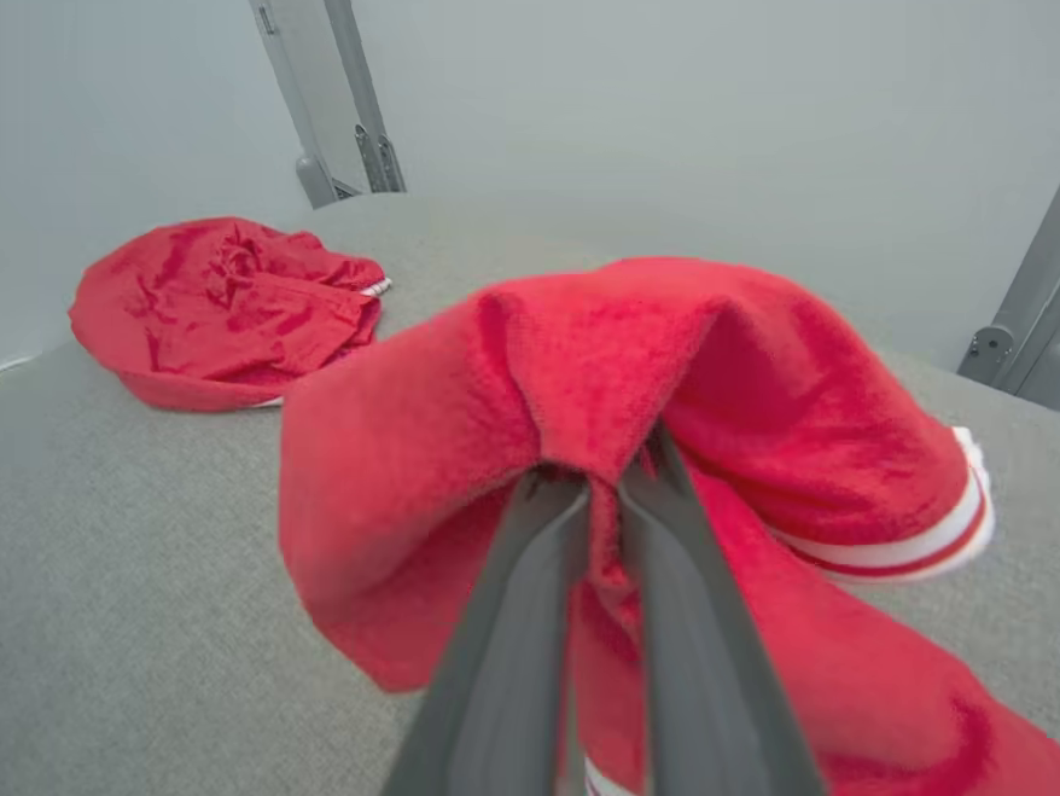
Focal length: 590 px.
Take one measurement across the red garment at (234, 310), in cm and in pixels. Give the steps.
Actual span ≈ 20.0 cm
Endpoints: (77, 337), (373, 288)
Span in pixels = sqrt((373 - 77)^2 + (337 - 288)^2) = 300 px
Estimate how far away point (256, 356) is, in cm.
37.1
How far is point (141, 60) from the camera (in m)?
0.736
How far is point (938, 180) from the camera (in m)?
0.552
